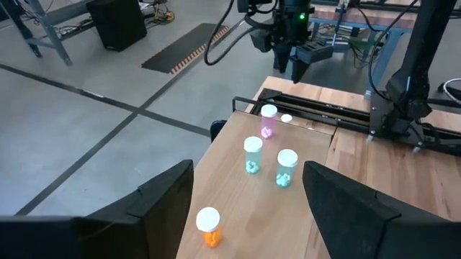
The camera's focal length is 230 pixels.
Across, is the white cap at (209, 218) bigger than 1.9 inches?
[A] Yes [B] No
B

